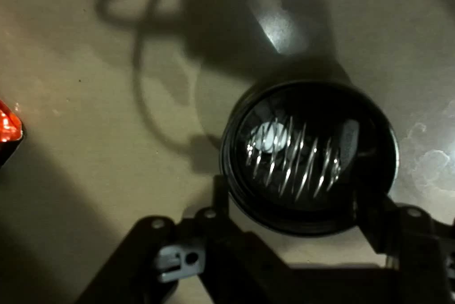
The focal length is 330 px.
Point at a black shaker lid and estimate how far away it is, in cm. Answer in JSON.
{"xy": [308, 225], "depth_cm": 19.9}
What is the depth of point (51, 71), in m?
0.244
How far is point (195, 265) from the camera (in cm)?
11.8
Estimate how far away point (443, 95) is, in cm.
19.2
